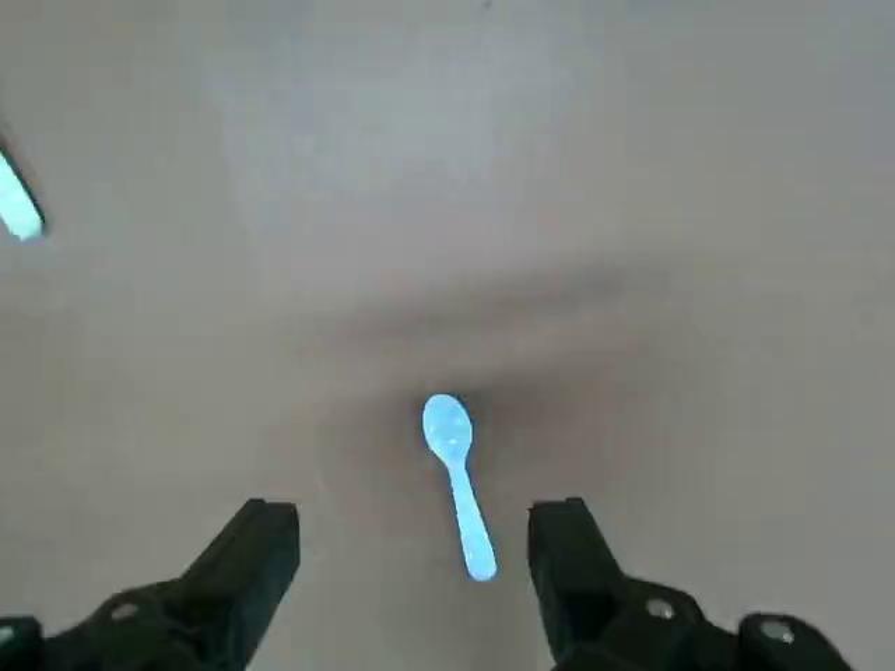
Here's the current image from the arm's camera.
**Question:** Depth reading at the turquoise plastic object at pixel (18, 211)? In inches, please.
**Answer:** Roughly 13.5 in

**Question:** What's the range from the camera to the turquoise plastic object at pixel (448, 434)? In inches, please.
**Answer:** Roughly 15.2 in

